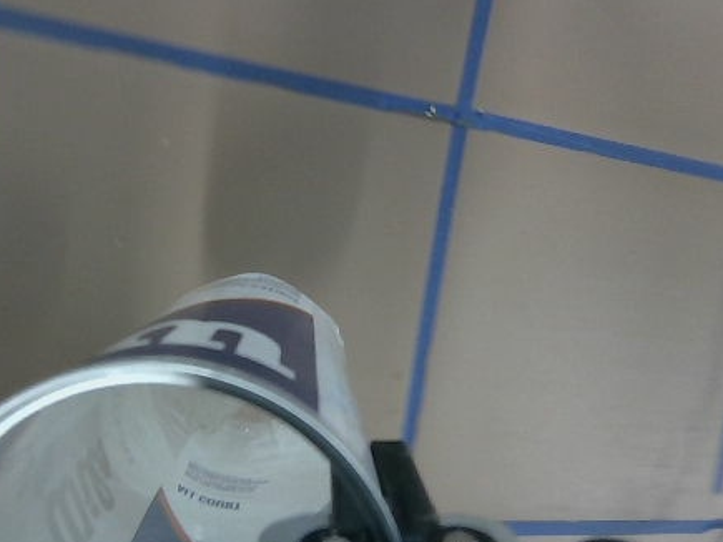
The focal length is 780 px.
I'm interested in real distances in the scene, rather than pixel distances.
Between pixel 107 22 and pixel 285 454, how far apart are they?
0.749 feet

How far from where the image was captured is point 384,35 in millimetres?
405

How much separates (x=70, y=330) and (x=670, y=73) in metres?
0.372

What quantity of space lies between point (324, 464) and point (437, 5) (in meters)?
0.272

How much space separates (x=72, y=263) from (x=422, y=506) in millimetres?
280

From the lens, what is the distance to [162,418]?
0.689 feet

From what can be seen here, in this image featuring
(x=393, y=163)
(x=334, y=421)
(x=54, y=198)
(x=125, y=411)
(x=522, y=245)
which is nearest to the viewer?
(x=334, y=421)

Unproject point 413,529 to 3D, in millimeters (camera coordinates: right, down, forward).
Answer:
(8, 41, 122)

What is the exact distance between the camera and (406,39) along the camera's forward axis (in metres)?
0.410

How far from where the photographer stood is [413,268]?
431 millimetres

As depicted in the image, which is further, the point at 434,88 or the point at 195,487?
the point at 434,88

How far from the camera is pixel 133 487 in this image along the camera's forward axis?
198 millimetres

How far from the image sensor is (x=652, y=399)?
0.511m

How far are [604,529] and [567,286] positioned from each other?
0.168 m

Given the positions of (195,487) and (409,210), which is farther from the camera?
(409,210)

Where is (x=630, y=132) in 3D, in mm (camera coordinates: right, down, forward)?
(159, -82, 473)

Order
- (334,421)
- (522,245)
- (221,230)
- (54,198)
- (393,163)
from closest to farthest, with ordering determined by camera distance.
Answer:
(334,421)
(54,198)
(221,230)
(393,163)
(522,245)

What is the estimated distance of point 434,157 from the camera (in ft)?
1.398

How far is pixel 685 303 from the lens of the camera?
0.510m

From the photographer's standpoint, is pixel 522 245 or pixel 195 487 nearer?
pixel 195 487

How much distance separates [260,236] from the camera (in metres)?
0.395

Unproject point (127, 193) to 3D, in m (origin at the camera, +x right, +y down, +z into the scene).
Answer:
(-0.112, -0.037, 0.367)

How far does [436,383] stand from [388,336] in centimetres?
4.3
